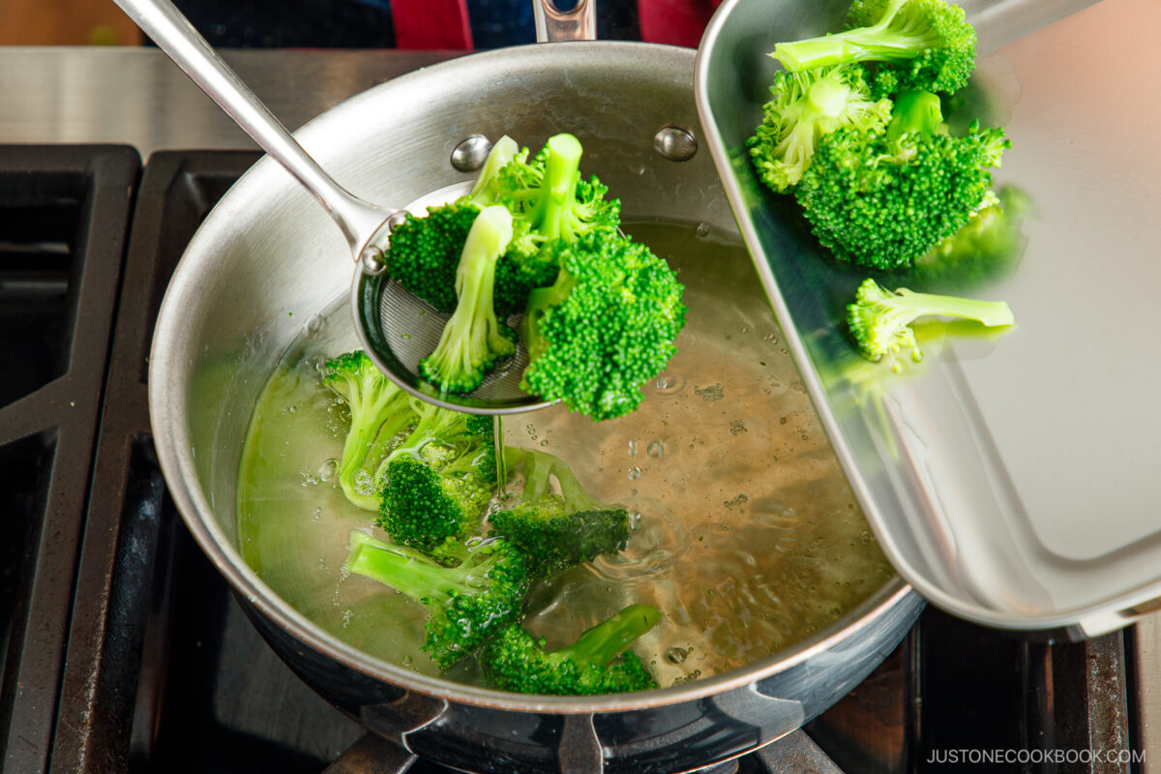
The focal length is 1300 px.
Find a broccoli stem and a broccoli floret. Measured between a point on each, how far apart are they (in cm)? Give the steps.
Broccoli stem: at (474, 309), depth ≈ 40.5 cm
Broccoli floret: at (896, 186), depth ≈ 40.2 cm
Gap in the image plane ≈ 13.6 cm
Depth gap = 40.5 - 40.2 = 0.3 cm
Straight-line distance = √(gap in the image plane² + depth gap²) = √(13.6² + 0.3²) = 13.6 cm
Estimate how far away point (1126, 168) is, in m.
0.403
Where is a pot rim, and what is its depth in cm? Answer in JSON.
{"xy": [306, 628], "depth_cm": 34.9}
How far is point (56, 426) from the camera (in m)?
0.446
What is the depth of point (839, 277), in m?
0.414
